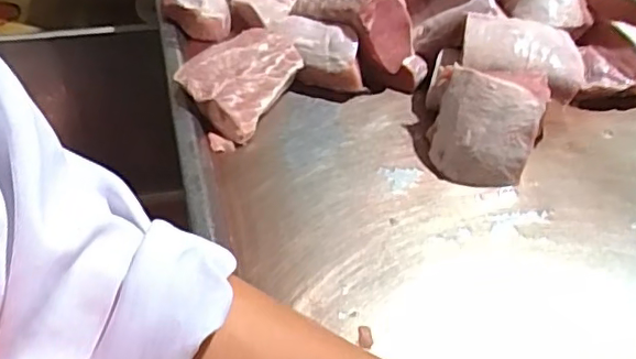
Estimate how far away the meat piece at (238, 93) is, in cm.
93.1
